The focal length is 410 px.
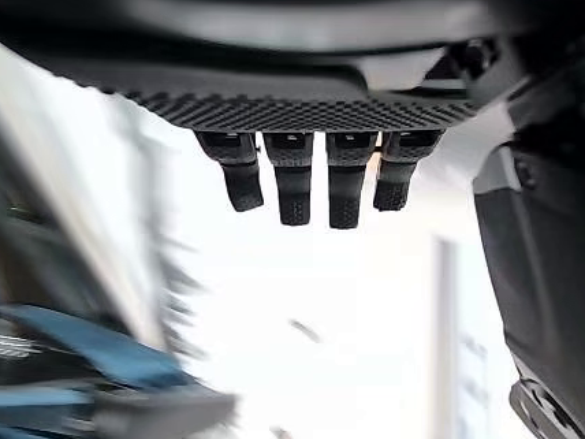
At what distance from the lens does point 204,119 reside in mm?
80

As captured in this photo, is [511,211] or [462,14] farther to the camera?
[511,211]

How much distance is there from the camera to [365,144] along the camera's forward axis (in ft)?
0.385

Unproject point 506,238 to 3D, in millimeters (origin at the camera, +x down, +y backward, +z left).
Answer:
(3, -74, -40)

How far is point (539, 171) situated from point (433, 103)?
2.1 cm

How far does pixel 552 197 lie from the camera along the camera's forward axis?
0.190 ft

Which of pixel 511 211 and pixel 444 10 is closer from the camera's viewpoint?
pixel 444 10

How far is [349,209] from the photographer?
190mm

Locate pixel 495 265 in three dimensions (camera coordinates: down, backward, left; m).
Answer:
(0.010, -0.084, -0.043)

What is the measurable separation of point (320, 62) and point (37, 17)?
0.033 metres

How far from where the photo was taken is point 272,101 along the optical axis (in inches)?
2.79

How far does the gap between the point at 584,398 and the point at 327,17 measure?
0.077 m

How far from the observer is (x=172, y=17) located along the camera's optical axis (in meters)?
0.051

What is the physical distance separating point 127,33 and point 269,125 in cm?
3.3

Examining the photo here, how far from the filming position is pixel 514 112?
0.221 feet

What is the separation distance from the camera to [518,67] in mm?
58

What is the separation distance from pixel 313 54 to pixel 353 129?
0.033 m

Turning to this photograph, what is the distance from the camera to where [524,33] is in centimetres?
5.0

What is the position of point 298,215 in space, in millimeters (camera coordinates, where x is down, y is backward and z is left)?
(-2, -166, -3)

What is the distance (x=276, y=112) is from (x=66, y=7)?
0.033 m
